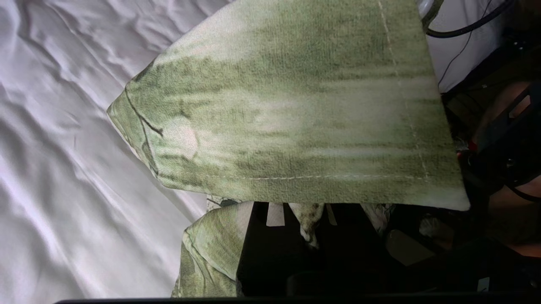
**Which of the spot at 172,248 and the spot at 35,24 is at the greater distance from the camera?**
The spot at 35,24.

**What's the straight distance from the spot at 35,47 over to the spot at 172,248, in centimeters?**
~32.8 centimetres.

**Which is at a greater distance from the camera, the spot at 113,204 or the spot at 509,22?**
The spot at 509,22.

